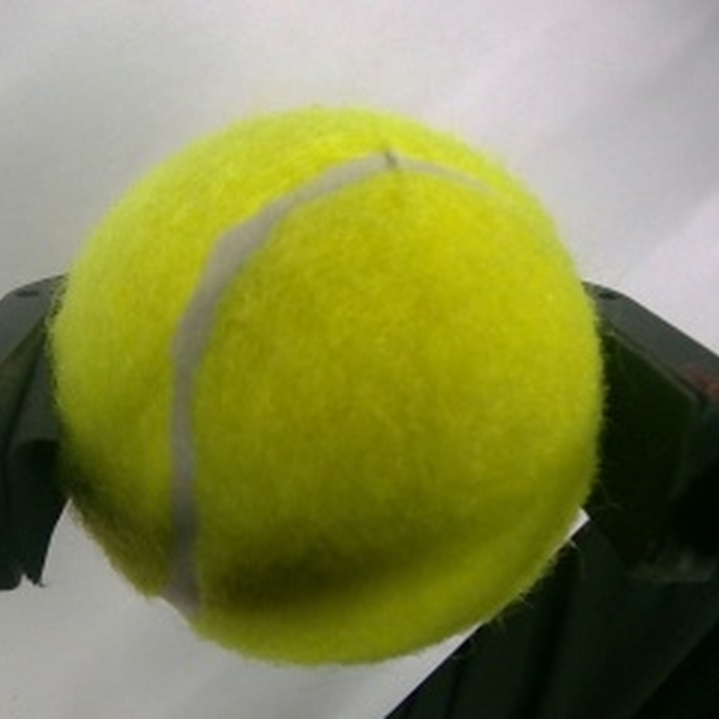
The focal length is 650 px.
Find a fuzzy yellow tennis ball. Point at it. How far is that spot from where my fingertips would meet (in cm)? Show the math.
Where the fingertips would meet: at (310, 331), depth ~ 10.8 cm
Fuzzy yellow tennis ball: at (322, 331), depth ~ 5.1 cm
Forward = object depth - fingertip depth = 5.1 - 10.8 = -5.7 cm
Right of the fingertips ~ -0.2 cm
Down from the fingertips ~ 0.2 cm
Distance = sqrt(forward**2 + right**2 + down**2) = sqrt((-5.7)**2 + (-0.2)**2 + 0.2**2) = 5.7 cm
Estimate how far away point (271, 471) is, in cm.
5.3
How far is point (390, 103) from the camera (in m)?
0.156
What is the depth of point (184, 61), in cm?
14.1
